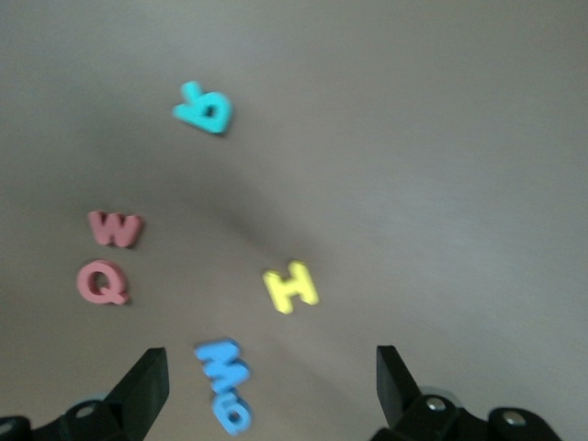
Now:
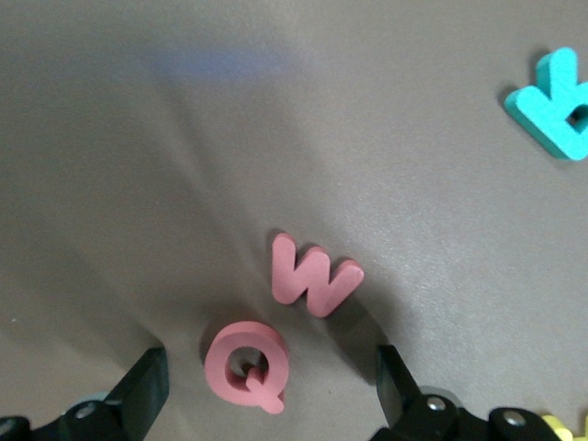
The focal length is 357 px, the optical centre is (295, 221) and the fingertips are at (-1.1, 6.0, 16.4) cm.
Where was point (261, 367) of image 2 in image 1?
[106, 281]
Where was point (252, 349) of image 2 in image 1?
[98, 272]
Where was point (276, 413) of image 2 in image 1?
[121, 303]
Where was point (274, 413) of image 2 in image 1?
[120, 304]
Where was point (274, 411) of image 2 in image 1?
[119, 302]
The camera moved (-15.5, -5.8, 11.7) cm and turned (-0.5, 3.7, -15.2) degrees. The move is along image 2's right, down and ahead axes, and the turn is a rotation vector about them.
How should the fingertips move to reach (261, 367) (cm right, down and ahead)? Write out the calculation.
Same point in image 1: (106, 281)
Lens distortion: small
Without the rotation = (106, 281) rotated by (0.5, -3.7, 15.2) degrees = (67, 223)
Disparity in x = 67 - 261 = -194 px
Pixels from centre = 67 - 295 = -228 px
Depth = (focal length * move right - pixels from centre * move ahead) / disparity = (357 * (-15.5) - (-228) * 11.7) / (-194) = (-5533.5 - (-2667.6)) / (-194) = -2865.9 / (-194) = 14.8 cm
Right of the camera = (x - centre x) * depth / focal length = (261 - 295) * 14.8 / 357 = -1.4 cm
Down from the camera = (y - centre y) * depth / focal length = (367 - 221) * 14.8 / 357 = 6.1 cm
Offset = (right, down, depth) - fingertips = (-1.4, 6.1, 14.8) - (-1.1, 6.0, 16.4) = (-0.3, 0.1, -1.6) cm
Between the fingers? yes
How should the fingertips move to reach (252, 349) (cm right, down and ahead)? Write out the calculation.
Same point in image 1: (98, 272)
Lens distortion: small
Without the rotation = (98, 272) rotated by (0.5, -3.7, 15.2) degrees = (61, 212)
Disparity in x = 61 - 252 = -191 px
Pixels from centre = 61 - 295 = -234 px
Depth = (focal length * move right - pixels from centre * move ahead) / disparity = (357 * (-15.5) - (-234) * 11.7) / (-191) = (-5533.5 - (-2737.8)) / (-191) = -2795.7 / (-191) = 14.6 cm
Right of the camera = (x - centre x) * depth / focal length = (252 - 295) * 14.6 / 357 = -1.8 cm
Down from the camera = (y - centre y) * depth / focal length = (349 - 221) * 14.6 / 357 = 5.2 cm
Offset = (right, down, depth) - fingertips = (-1.8, 5.2, 14.6) - (-1.1, 6.0, 16.4) = (-0.7, -0.8, -1.8) cm
Between the fingers? yes
